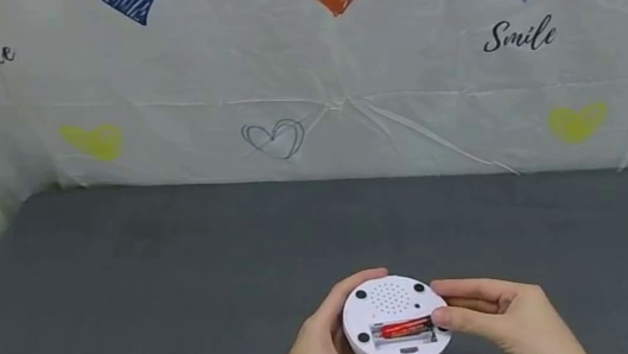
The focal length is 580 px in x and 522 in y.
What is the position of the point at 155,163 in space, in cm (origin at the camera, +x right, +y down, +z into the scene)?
(-20.8, -2.2, 80.4)

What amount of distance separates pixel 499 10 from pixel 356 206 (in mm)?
326

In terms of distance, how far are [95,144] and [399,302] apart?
48.9cm

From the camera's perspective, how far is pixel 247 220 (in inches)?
30.56

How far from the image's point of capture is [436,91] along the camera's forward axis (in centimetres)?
69.4

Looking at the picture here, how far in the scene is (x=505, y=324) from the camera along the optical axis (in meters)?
0.449

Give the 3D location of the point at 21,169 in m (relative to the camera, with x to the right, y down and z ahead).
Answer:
(-0.395, -0.014, 0.842)

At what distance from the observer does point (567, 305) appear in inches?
24.22

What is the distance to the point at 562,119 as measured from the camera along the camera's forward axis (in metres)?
0.727

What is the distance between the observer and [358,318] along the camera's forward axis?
47.8 cm

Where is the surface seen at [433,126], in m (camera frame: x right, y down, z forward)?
(0.154, -0.072, 0.734)

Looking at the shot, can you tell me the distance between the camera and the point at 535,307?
45.5cm

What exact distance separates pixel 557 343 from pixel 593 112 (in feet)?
1.361

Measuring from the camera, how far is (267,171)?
80.8 centimetres

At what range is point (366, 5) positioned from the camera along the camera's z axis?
61.4 centimetres
